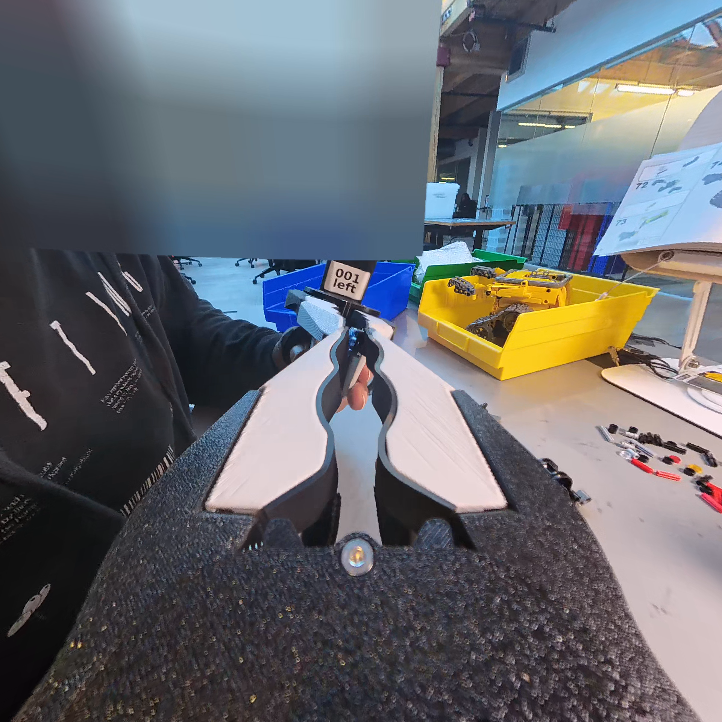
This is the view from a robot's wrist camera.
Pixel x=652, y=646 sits 0.168 m from the camera.
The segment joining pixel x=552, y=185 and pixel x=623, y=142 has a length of 0.946 m.
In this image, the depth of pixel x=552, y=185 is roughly 4.524 m.
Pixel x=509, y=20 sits 4.001 m from the camera.
